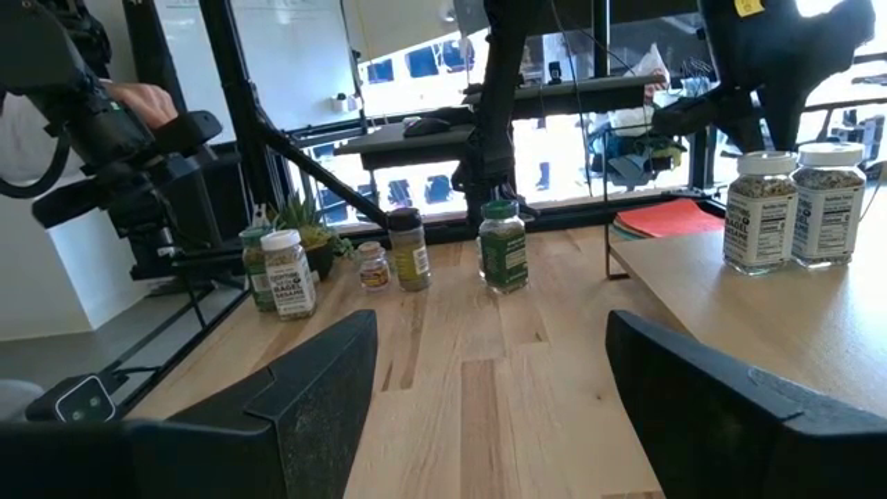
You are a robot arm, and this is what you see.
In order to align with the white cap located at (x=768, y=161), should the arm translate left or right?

The white cap located at (x=768, y=161)? right.

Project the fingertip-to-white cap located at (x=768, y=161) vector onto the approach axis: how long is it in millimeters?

293 millimeters from the fingertips.

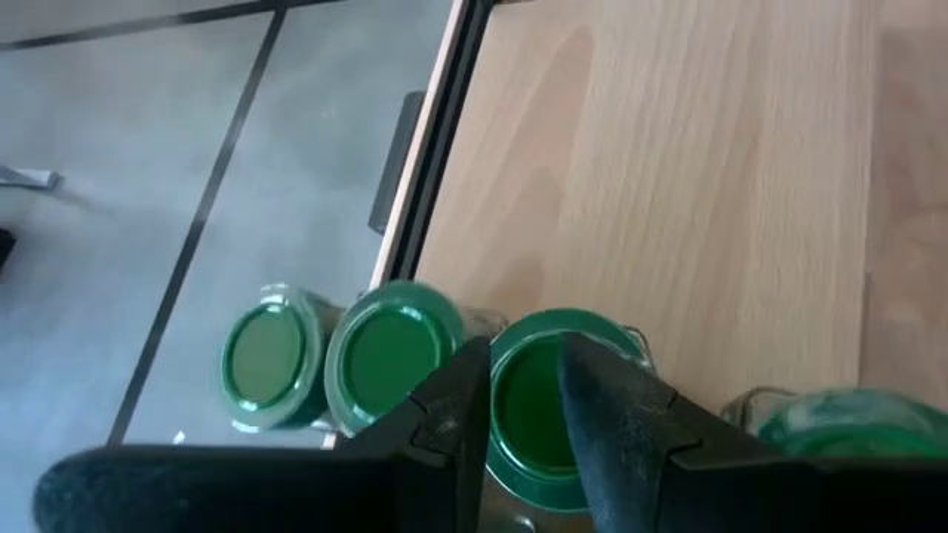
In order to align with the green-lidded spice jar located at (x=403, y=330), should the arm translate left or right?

The green-lidded spice jar located at (x=403, y=330)? left.

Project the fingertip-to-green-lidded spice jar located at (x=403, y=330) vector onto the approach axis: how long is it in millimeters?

11 millimeters from the fingertips.

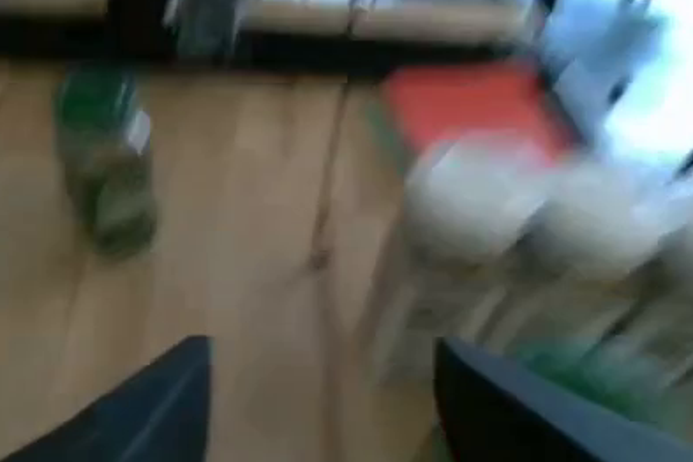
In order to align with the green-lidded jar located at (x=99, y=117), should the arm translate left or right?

The green-lidded jar located at (x=99, y=117)? left.

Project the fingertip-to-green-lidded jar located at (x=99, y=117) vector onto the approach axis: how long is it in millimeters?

199 millimeters from the fingertips.

